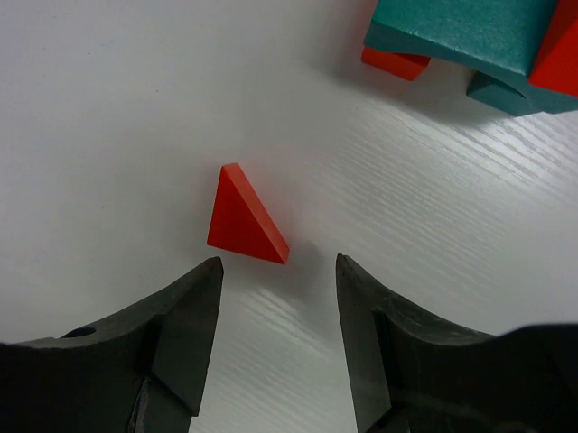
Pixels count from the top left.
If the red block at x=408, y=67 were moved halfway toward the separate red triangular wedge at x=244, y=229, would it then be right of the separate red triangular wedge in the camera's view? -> Yes.
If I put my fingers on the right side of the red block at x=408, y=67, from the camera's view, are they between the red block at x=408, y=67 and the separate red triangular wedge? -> No.
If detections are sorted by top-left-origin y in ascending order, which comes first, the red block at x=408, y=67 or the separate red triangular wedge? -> The red block.
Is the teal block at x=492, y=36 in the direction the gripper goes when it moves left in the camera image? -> No.
